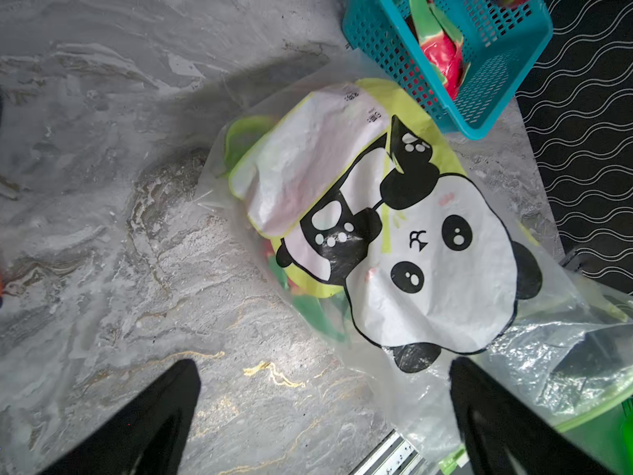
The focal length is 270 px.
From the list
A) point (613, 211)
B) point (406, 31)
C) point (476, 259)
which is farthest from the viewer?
point (613, 211)

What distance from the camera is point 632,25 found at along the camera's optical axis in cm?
42.2

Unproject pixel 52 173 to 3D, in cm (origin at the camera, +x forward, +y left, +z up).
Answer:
(24.1, 23.0, 5.3)

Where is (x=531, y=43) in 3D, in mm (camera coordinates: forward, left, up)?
(421, -367, 308)

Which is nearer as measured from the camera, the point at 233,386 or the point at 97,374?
the point at 97,374

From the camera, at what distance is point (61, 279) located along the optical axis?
0.783ft

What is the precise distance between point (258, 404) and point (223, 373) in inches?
2.03

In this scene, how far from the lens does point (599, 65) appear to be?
468 millimetres

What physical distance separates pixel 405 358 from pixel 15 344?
1.045 ft

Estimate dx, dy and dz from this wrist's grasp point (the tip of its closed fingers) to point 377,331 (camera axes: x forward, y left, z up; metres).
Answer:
(0.131, -0.048, -0.028)

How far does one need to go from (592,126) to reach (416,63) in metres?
0.49

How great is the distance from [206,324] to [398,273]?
0.20 meters

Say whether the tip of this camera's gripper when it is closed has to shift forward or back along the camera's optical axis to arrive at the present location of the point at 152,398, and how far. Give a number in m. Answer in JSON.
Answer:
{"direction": "back", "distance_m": 0.017}

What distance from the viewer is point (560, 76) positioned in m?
0.52

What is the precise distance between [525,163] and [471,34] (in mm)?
277

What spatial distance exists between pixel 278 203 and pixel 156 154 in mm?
142

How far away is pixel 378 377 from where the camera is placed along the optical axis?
259mm

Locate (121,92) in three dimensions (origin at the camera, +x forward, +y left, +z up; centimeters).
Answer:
(26.4, 19.1, 13.3)

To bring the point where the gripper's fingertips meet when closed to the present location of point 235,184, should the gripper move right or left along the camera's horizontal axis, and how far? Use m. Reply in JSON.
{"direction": "left", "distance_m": 0.074}

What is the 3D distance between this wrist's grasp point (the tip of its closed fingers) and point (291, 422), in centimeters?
25.9

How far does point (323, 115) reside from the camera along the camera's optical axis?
0.792ft

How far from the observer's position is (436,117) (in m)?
0.33

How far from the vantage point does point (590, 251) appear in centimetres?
57.6

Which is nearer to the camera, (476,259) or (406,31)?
(476,259)

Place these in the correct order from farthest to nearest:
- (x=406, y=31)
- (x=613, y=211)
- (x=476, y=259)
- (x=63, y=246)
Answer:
(x=613, y=211), (x=406, y=31), (x=63, y=246), (x=476, y=259)

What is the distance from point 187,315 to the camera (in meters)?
0.27

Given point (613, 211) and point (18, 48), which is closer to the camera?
point (18, 48)
